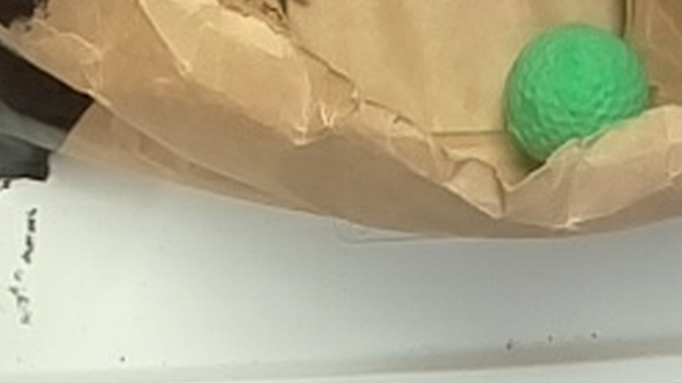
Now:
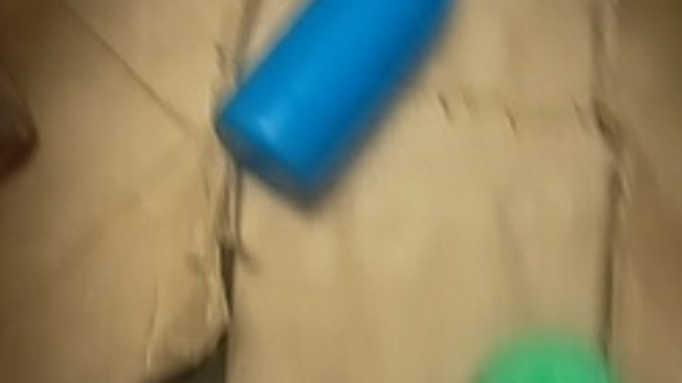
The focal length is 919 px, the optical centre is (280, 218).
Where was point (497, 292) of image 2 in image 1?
[525, 17]
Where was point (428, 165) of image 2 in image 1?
out of view
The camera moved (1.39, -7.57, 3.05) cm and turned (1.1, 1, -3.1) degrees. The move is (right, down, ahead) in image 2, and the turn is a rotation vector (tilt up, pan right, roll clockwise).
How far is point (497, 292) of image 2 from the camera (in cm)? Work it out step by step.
Match in image 1: (525, 17)
Lens distortion: small
Corrected for the turn = (525, 17) rotated by (-1.1, -1, 3.1) degrees = (517, 49)
Parallax in y = 49 − 292 = -243 px
Pixels from centre = 49 − 218 = -169 px
Depth = (focal length × move down − pixels from centre × move ahead) / parallax = (919 × (-7.57) − (-169) × 3.05) / (-243) = (-6956.83 − (-515.45)) / (-243) = -6441.38 / (-243) = 26.5 cm
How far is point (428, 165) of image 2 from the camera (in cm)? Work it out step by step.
Match in image 1: out of view, so can't triangulate
Estimated depth ≈ 26.6 cm
